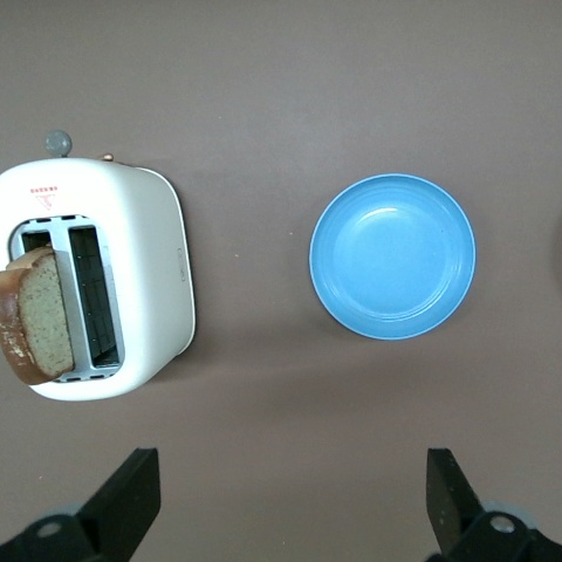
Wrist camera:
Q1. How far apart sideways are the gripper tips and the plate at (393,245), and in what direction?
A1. right by 96 millimetres

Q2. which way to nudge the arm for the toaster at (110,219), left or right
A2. left

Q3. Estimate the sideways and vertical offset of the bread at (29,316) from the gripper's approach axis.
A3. left by 221 millimetres, up by 21 millimetres

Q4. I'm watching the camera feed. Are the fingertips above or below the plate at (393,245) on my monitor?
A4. below

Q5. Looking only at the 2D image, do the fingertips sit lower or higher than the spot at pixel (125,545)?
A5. higher

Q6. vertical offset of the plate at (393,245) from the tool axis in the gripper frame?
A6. up by 77 millimetres

